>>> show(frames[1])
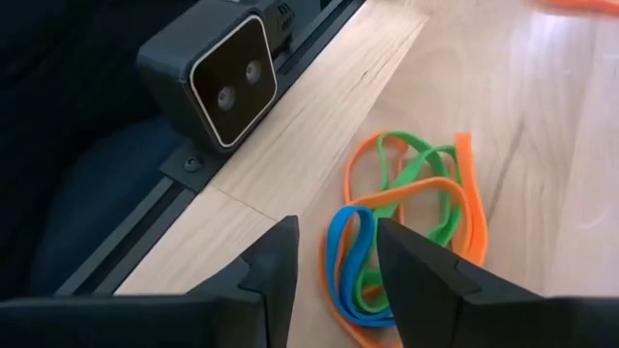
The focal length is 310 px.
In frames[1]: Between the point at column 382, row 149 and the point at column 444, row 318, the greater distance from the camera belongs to the point at column 382, row 149.
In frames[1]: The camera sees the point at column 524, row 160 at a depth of 0.142 metres.
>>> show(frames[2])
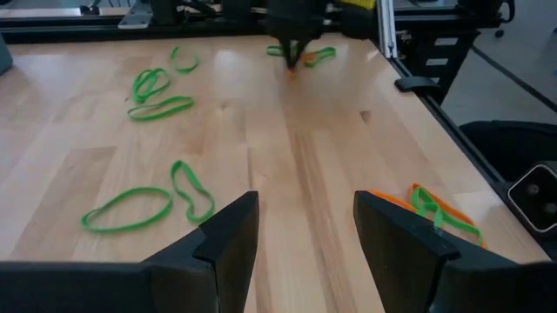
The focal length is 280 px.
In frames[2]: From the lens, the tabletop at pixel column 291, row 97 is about 0.372 metres away.
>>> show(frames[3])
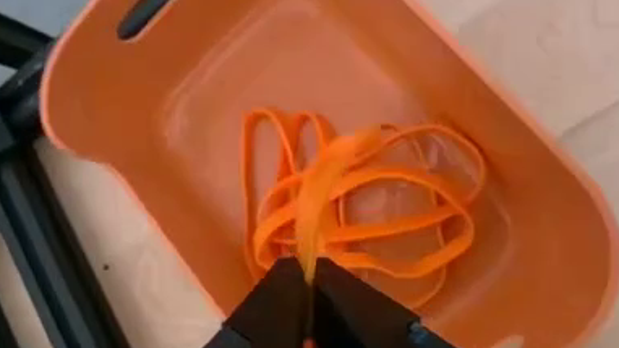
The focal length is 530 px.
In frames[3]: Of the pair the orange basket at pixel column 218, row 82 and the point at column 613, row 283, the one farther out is the orange basket at pixel column 218, row 82.
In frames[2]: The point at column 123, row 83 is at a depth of 0.392 metres.
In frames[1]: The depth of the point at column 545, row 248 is 0.120 metres.
